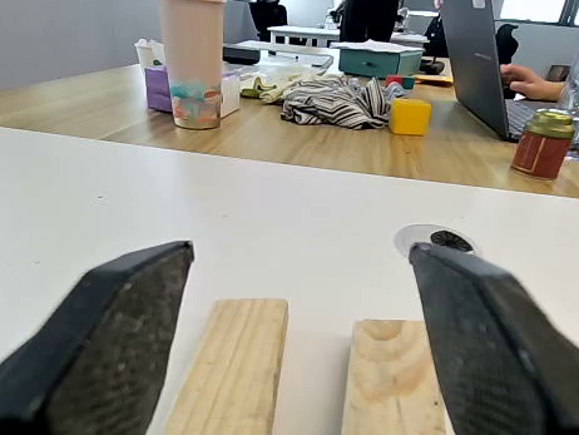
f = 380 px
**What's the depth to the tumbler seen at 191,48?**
49.3 cm.

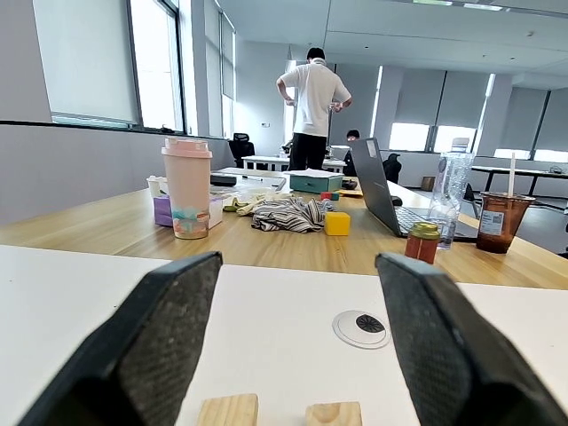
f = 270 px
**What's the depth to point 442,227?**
56.7 cm.

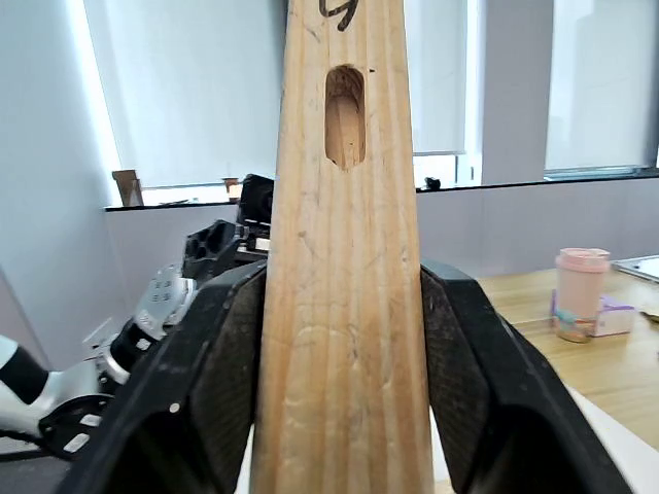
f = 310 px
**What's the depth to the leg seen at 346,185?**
8.8 cm.

